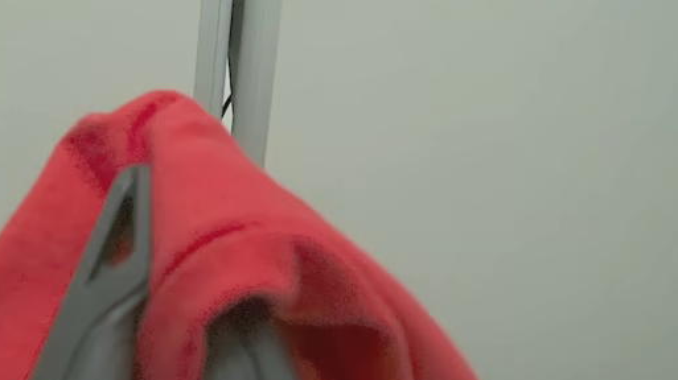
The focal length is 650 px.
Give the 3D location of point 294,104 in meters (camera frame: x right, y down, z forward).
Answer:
(-0.046, -0.085, 0.658)

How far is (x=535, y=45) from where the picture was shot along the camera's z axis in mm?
740

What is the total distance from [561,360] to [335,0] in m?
0.512

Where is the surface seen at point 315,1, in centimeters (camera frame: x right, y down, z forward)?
(-2.4, -18.3, 64.0)

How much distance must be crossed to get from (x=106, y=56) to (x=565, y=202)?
52.9 centimetres

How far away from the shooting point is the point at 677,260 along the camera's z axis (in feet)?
2.904

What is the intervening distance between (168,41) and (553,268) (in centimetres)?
50.8

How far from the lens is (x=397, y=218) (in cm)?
73.2

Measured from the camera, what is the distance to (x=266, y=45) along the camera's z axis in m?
0.634

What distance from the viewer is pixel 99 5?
0.561 m

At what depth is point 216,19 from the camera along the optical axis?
61.1cm

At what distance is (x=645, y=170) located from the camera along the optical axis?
83.3 centimetres

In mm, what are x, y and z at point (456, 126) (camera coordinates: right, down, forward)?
(117, -68, 730)

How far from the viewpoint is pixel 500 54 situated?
2.385 feet

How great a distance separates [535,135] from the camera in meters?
0.768
